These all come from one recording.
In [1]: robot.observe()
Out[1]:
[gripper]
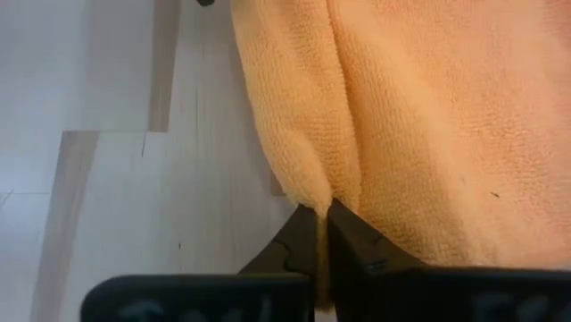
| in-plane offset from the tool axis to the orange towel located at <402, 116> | right by 3 cm, up by 4 cm |
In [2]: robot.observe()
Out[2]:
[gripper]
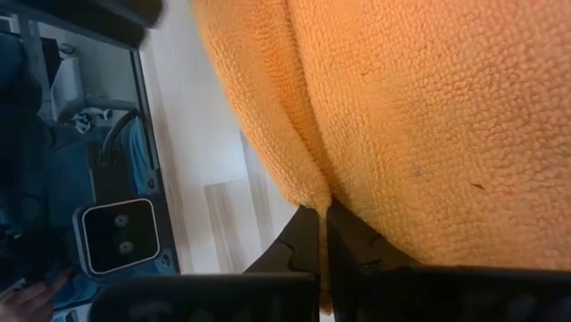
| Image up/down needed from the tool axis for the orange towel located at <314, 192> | up |
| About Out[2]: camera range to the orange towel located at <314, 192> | 9 cm |
